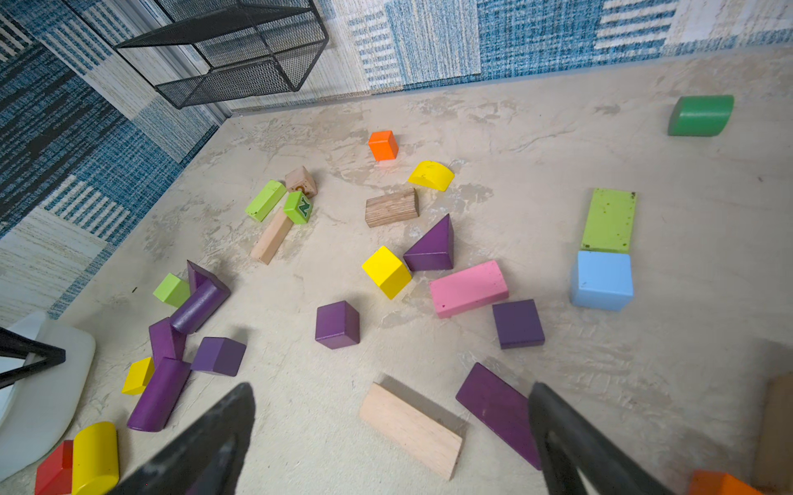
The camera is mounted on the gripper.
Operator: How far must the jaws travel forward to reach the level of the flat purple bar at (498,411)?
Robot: 57 millimetres.
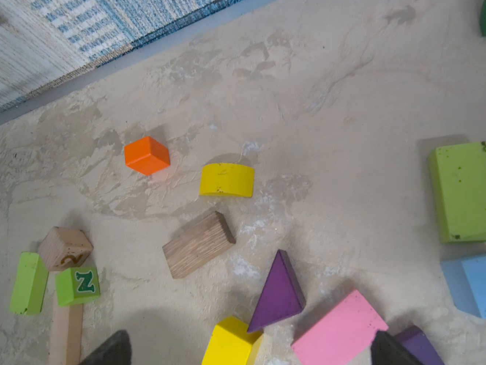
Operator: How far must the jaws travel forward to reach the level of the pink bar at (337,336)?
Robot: 53 millimetres.
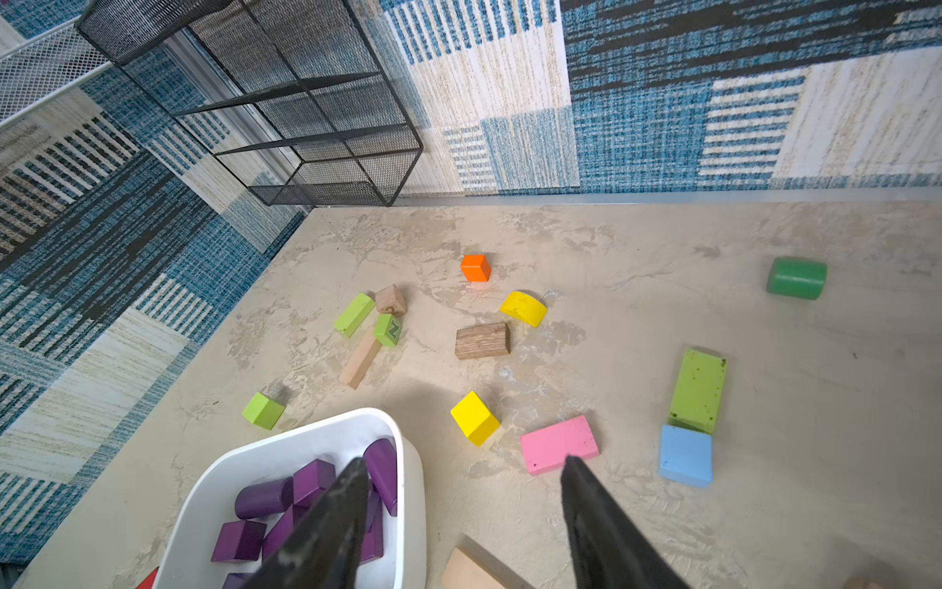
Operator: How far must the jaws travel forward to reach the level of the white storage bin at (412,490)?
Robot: 117 millimetres.
